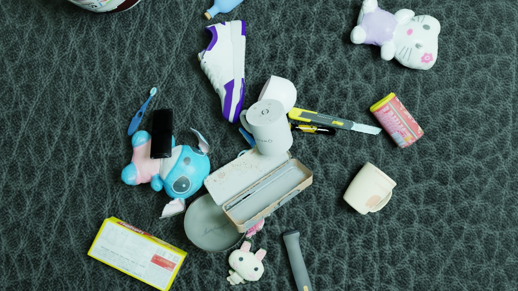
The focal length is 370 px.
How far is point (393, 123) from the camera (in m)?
0.85
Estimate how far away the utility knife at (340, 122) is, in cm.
90.2
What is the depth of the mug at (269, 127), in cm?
82.6
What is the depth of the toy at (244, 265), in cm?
85.9
